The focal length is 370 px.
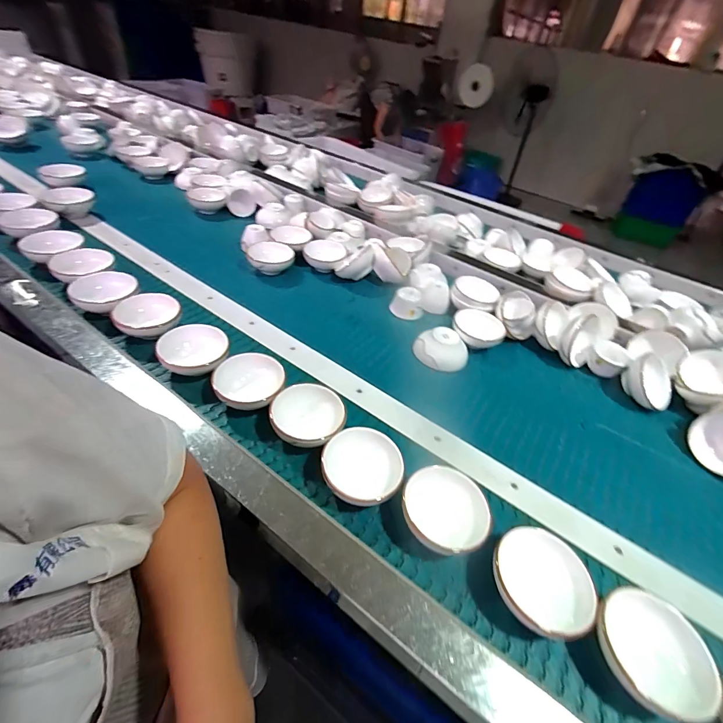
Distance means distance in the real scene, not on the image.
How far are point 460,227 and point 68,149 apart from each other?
1.353 meters

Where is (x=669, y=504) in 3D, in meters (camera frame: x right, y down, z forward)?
(0.473, 0.219, 0.568)

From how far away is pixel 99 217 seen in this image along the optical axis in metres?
0.991

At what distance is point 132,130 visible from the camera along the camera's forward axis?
139.4 centimetres

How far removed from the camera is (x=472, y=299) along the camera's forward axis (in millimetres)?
838

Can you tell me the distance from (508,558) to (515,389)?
1.182ft

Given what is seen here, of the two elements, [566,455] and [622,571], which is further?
[566,455]

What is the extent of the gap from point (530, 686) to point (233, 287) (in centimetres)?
83.9

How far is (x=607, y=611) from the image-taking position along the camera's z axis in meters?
0.405

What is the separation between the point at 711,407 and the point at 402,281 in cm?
66.3

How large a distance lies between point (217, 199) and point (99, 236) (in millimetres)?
336

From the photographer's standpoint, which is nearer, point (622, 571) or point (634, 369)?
point (622, 571)

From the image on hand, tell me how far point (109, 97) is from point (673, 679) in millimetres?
2565

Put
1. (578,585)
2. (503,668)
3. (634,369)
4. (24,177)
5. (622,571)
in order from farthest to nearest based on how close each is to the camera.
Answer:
1. (24,177)
2. (634,369)
3. (622,571)
4. (578,585)
5. (503,668)

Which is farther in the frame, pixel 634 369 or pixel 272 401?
pixel 634 369

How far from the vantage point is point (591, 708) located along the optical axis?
0.370 m

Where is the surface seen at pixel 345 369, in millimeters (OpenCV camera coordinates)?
(-30, 15, 684)

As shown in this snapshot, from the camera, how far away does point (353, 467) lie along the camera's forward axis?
1.590 feet

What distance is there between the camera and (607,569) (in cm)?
47.7

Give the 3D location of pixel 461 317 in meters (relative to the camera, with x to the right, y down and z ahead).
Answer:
(0.215, -0.094, 0.791)

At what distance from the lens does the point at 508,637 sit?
40.7 centimetres

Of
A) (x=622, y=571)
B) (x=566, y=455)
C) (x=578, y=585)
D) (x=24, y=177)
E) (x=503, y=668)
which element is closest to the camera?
(x=503, y=668)

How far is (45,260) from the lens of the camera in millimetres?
740
